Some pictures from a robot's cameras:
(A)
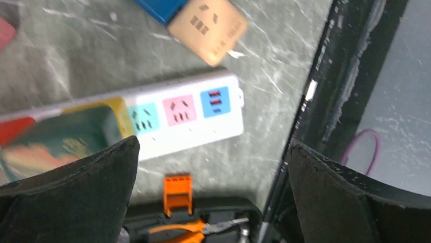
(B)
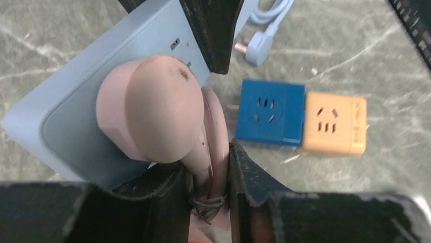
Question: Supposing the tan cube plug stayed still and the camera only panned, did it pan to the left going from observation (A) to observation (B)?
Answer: yes

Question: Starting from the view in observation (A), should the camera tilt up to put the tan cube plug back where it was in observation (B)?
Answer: yes

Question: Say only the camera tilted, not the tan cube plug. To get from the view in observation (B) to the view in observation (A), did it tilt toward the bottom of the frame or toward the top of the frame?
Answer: toward the bottom of the frame

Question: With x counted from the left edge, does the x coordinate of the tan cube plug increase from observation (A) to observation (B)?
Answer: yes

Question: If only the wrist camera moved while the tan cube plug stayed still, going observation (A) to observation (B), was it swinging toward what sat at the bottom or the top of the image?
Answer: the top

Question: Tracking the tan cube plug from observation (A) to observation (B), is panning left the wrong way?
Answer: yes

